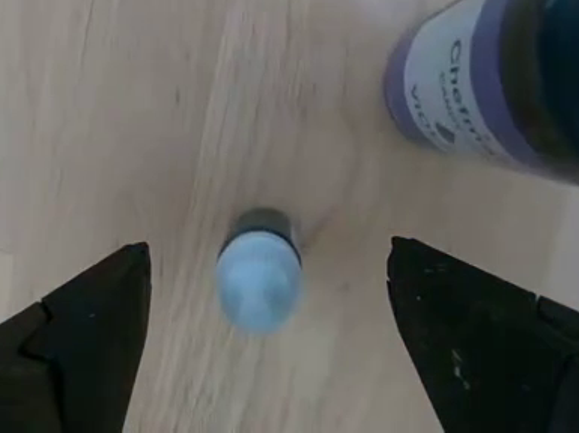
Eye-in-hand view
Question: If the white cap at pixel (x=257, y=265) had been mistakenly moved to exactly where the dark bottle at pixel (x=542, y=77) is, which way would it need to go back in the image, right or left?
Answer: left

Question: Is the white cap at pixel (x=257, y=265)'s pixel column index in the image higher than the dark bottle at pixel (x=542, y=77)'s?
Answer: no

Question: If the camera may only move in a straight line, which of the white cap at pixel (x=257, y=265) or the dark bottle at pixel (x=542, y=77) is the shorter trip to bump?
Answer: the dark bottle

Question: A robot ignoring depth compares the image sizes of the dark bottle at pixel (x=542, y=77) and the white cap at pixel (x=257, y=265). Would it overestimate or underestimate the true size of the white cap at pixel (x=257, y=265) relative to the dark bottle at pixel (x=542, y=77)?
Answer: underestimate

